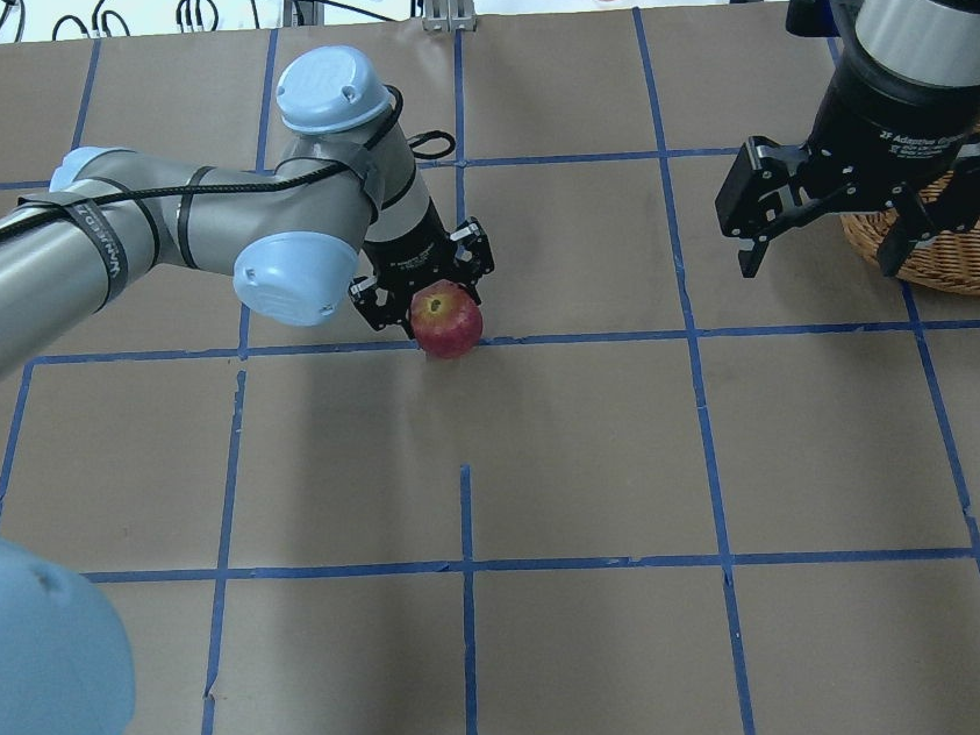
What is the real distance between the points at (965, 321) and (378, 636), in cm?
69.3
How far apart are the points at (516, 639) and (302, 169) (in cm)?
46.7
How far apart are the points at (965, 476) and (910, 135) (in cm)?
53.2
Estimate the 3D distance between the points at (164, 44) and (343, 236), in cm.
71.2
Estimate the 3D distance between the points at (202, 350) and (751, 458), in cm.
59.2
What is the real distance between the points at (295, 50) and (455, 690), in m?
0.814
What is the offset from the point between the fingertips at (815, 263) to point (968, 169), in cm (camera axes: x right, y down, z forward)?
5.0, -4.4, -8.3
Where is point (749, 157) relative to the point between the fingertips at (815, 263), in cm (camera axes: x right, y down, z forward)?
-7.2, -5.3, -7.4
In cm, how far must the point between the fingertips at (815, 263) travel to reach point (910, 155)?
13.8
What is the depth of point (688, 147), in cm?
97.5
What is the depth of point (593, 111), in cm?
100.0
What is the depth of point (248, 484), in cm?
83.3
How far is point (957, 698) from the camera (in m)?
0.719
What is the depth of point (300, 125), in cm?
56.6
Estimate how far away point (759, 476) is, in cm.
80.6
